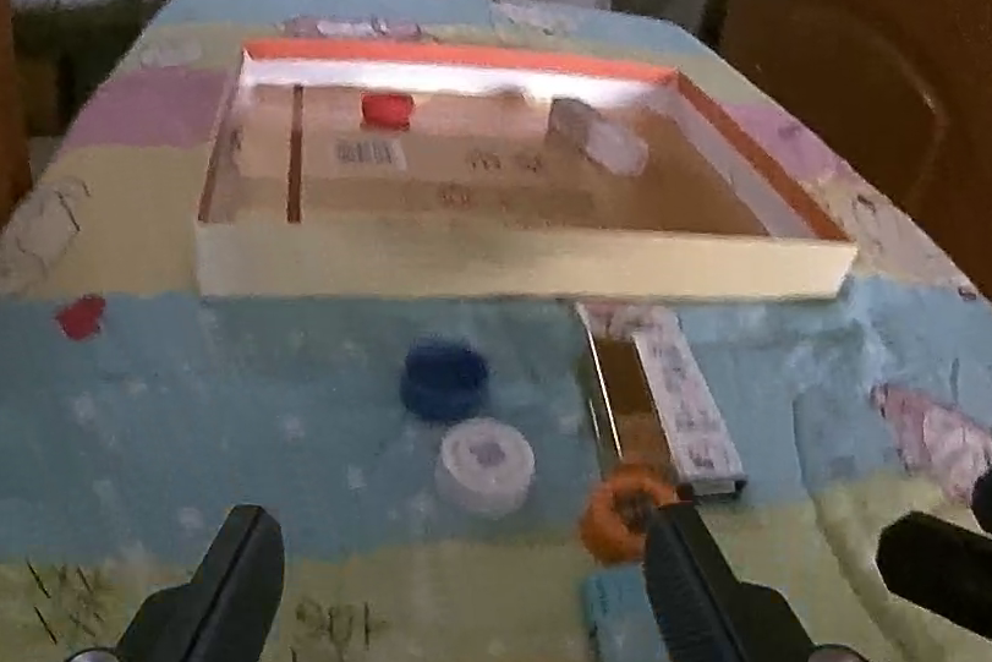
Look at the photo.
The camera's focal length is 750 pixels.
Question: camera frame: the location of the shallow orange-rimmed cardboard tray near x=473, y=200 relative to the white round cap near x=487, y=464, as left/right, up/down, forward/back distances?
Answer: left: 0.3 cm, then up: 10.1 cm, then forward: 13.8 cm

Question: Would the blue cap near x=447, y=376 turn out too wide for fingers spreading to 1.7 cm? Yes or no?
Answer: yes

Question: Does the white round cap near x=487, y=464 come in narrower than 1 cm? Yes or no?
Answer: no

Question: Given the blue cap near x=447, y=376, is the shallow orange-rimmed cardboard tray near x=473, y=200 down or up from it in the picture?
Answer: up

